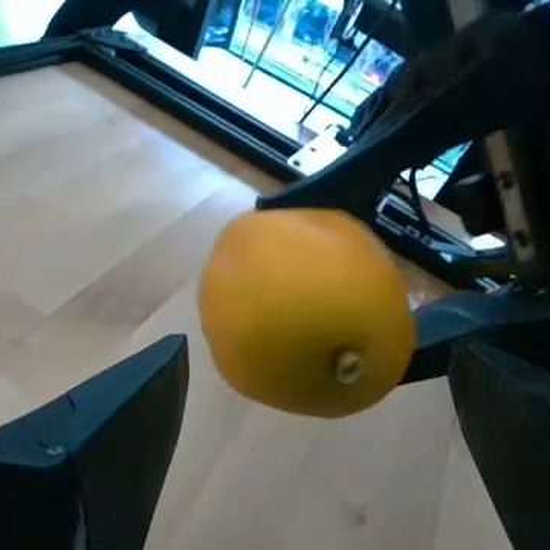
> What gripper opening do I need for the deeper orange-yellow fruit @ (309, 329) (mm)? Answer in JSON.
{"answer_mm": 54}
